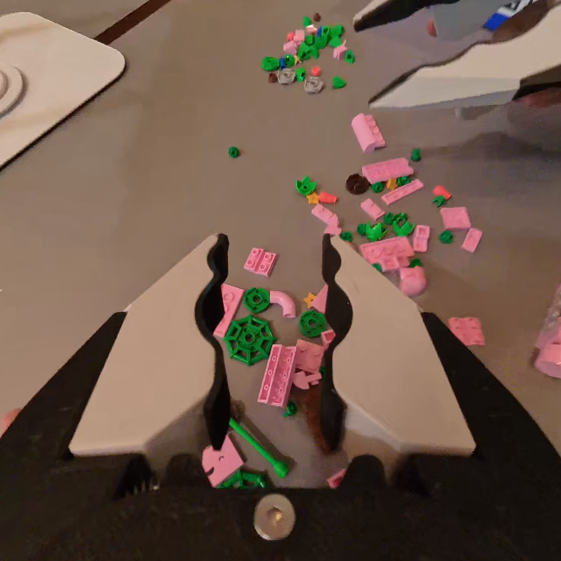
Operator: I'd like to know which is nearer the camera: pixel x=229, y=124 or pixel x=121, y=448.
Robot: Pixel x=121, y=448.
Operator: farther from camera: pixel x=338, y=436 or pixel x=326, y=196?
Robot: Pixel x=326, y=196.
Operator: Which is the more faraway one, pixel x=314, y=134 or pixel x=432, y=308?
Robot: Pixel x=314, y=134.
Operator: What distance separates the grey table at x=134, y=203 from the camera in centimetres?
Robot: 25.1 cm.
Operator: please estimate depth for pixel x=321, y=162
[centimetres]
Robot: 26.5 cm.
